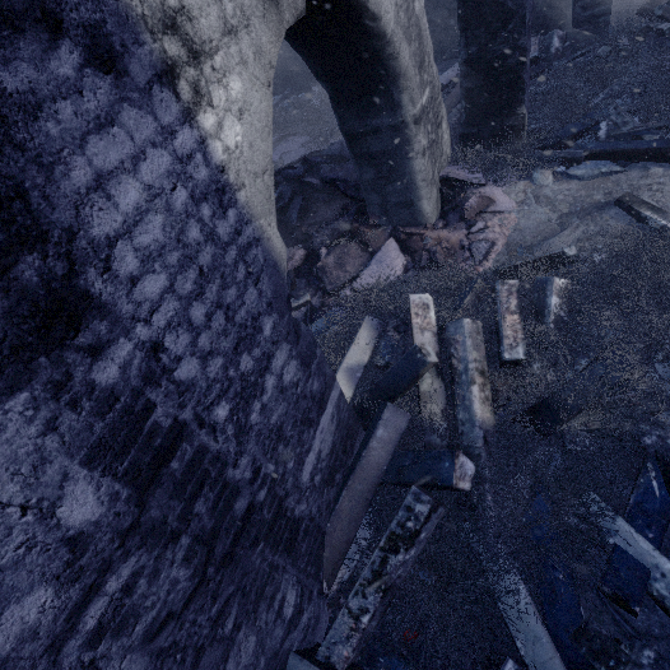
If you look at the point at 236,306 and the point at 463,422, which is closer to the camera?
the point at 236,306

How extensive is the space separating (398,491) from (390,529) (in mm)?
414

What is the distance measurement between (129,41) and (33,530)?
59.2 inches

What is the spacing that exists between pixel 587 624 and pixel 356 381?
2.19m

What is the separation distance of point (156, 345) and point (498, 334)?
290cm

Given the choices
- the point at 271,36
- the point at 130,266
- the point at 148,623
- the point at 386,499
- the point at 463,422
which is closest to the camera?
the point at 130,266

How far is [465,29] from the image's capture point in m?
4.96

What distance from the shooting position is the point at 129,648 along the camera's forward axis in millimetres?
1587

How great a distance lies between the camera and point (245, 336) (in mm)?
1956

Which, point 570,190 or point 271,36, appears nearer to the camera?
point 271,36

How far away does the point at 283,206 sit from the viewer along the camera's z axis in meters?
5.64

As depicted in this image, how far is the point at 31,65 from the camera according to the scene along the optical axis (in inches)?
43.0

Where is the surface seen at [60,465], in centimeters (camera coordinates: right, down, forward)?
(-78, 37, 125)

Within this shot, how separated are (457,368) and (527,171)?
12.1ft

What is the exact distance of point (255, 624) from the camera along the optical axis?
7.60 ft

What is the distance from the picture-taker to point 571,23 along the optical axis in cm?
690

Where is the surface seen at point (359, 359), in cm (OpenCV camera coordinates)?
(24, 22, 378)

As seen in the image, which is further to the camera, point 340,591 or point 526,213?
point 526,213

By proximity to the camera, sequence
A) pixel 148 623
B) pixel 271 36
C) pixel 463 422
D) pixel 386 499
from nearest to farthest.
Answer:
pixel 148 623 < pixel 271 36 < pixel 386 499 < pixel 463 422

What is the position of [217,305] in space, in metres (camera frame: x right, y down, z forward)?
(-0.49, -0.13, 1.77)

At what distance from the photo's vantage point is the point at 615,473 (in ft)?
9.39

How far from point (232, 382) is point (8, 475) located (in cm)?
86

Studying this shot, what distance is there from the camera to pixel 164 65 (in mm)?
1454
